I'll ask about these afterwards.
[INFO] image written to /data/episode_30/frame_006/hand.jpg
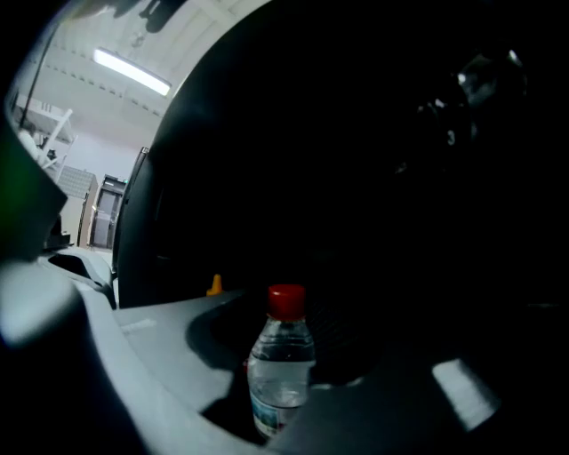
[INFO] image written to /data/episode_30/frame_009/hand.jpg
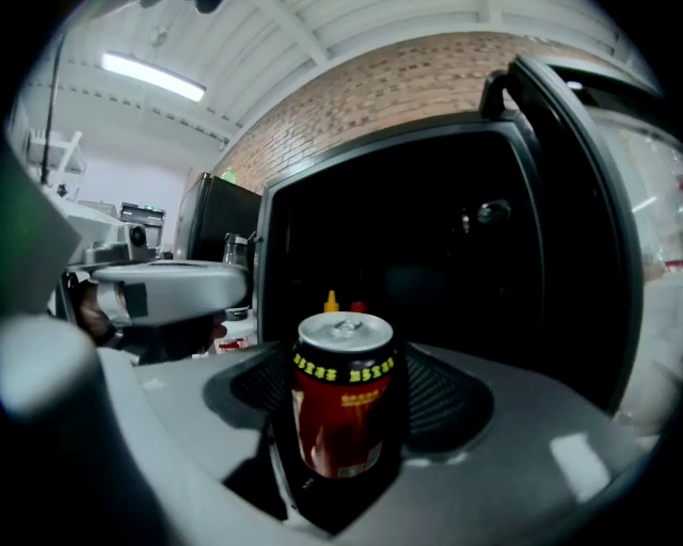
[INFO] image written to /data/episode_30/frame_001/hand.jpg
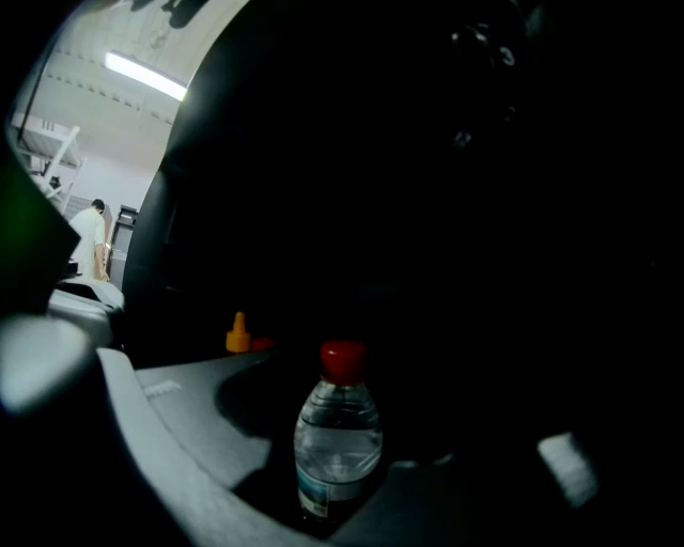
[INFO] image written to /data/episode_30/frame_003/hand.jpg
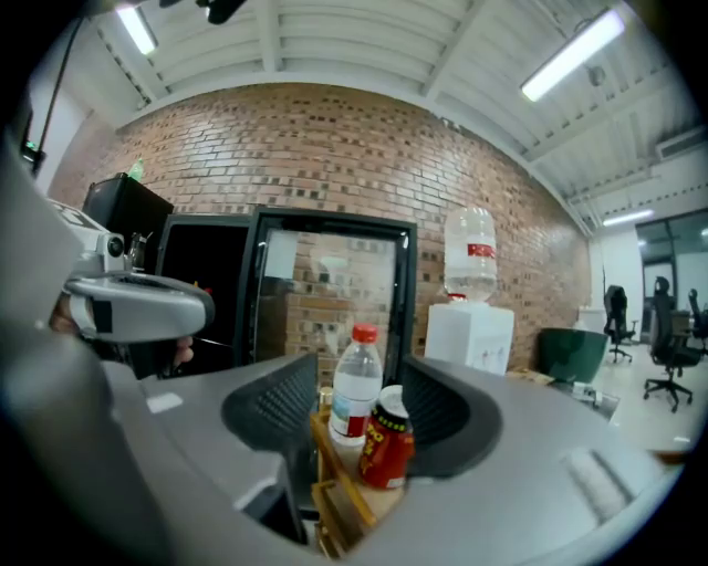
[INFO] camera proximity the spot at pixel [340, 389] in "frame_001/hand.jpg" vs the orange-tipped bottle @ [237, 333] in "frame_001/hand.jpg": the spot at pixel [340, 389] in "frame_001/hand.jpg"
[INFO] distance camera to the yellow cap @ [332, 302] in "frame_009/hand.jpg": 314 mm
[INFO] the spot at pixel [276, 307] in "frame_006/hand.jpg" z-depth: 86 mm
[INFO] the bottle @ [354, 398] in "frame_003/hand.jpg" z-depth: 171 mm
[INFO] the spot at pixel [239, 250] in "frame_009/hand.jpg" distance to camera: 422 mm
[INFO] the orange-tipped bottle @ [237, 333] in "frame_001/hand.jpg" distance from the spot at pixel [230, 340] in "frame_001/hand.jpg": 12 mm
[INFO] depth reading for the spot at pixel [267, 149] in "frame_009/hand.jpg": 988 mm
